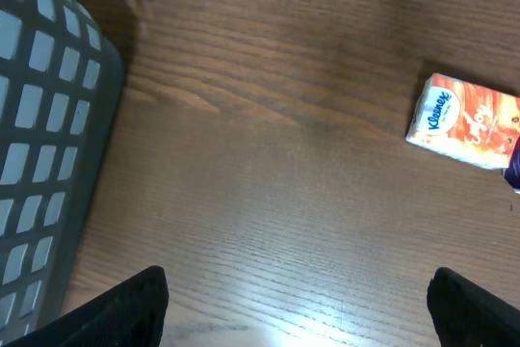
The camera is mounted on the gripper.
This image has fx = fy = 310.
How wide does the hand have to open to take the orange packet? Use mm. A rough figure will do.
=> Around 75 millimetres across.
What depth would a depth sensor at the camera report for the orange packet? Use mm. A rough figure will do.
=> It's 229 millimetres away.
